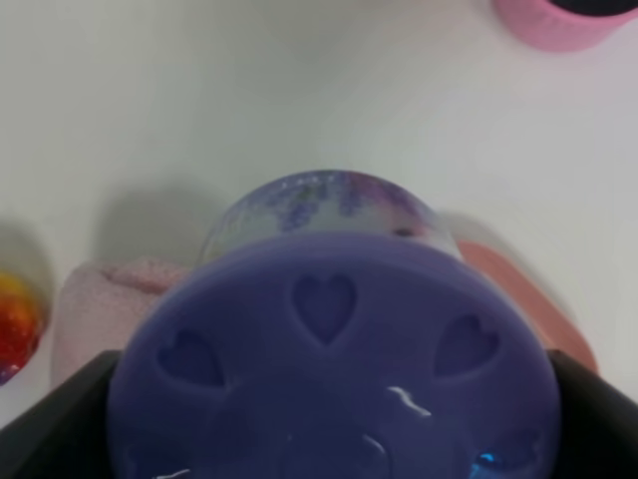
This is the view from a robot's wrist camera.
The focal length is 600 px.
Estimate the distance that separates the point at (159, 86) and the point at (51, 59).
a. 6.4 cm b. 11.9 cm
a

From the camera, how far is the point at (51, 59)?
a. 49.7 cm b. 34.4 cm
b

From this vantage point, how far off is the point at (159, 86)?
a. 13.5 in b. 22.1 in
a

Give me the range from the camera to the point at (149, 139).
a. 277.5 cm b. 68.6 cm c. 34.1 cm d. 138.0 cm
c

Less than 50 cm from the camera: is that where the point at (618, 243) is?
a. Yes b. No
a

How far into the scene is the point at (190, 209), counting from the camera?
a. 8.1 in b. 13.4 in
b

